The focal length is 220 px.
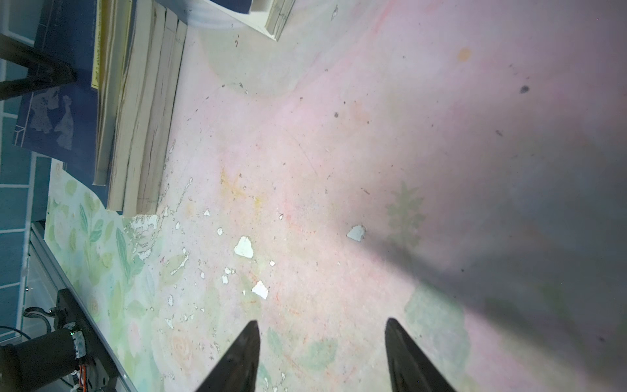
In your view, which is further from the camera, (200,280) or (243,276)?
(200,280)

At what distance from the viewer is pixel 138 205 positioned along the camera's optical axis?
227mm

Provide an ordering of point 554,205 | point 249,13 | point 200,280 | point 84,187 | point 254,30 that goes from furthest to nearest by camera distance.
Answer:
point 84,187, point 200,280, point 254,30, point 249,13, point 554,205

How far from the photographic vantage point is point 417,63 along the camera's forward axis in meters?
0.124

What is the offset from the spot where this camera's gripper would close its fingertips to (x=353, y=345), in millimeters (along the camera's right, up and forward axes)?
(25, -38, 49)

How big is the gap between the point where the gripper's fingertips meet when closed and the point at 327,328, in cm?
6.6

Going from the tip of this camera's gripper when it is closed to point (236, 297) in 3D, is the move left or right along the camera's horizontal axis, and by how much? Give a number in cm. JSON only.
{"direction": "left", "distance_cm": 6.7}

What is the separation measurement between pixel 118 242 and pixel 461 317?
0.377m

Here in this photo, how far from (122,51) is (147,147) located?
7.5 cm

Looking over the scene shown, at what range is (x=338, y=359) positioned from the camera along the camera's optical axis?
0.488ft

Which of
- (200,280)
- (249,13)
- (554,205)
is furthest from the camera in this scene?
(200,280)

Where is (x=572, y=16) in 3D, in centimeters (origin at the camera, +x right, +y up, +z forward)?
(11.3, 7.5, 9.6)

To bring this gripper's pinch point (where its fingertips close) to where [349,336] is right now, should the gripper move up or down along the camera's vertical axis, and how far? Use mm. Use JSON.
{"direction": "down", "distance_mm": 33}

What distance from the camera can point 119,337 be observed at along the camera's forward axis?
0.295m

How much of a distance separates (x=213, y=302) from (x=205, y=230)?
2.51 inches

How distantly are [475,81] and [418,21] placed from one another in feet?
0.150

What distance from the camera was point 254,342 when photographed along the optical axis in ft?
0.291

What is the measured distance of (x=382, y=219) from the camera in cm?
13.4

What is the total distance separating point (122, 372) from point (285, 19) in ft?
1.413

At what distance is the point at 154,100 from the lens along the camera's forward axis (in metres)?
0.209

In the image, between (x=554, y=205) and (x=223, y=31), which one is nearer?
(x=554, y=205)

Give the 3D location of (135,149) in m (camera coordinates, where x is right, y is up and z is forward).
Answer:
(-0.169, 0.045, 0.208)

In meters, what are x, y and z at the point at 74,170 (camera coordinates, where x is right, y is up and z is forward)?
(-0.218, 0.026, 0.200)

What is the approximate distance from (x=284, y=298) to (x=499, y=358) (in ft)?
0.423

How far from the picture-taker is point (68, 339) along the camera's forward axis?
31.4cm

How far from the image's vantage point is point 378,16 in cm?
13.3

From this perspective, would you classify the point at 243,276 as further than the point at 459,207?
Yes
